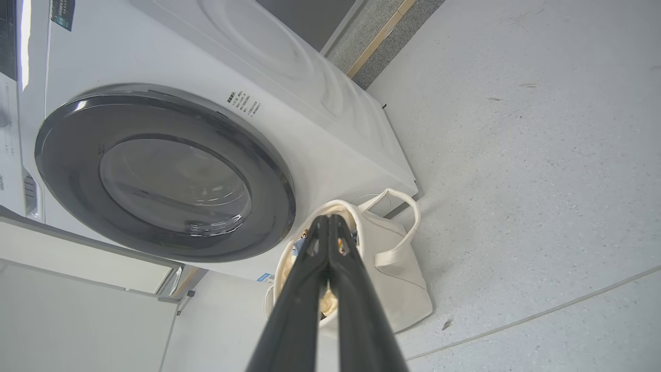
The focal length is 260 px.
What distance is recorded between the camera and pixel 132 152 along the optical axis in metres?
0.484

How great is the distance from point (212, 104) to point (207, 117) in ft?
0.081

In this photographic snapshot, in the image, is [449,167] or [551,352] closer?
[551,352]

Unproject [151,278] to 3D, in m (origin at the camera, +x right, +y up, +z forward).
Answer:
(-1.654, -0.869, 2.374)

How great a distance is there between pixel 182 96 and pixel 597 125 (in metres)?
0.676

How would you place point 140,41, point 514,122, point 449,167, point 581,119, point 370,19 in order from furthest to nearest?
point 370,19 → point 449,167 → point 514,122 → point 581,119 → point 140,41

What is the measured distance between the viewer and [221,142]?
17.27 inches

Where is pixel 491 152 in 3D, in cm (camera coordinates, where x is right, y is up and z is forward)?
(35.4, 7.1, 55.0)

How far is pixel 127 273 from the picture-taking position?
226.0cm

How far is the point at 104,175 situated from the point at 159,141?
0.556 ft

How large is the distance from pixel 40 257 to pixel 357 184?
2645 millimetres

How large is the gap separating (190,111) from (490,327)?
0.594 meters

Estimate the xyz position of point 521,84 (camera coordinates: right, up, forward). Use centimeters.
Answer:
(43.0, 22.4, 55.7)

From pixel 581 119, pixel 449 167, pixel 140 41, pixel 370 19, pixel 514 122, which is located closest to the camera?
pixel 140 41

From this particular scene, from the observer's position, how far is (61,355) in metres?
1.588

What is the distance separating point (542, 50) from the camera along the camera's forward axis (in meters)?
0.548

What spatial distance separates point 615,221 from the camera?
348 mm

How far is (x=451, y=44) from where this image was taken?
2.665ft

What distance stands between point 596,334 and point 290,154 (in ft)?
1.743

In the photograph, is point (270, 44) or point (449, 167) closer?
point (270, 44)

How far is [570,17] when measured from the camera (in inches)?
20.45

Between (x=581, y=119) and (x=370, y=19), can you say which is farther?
(x=370, y=19)

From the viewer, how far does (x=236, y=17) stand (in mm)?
502
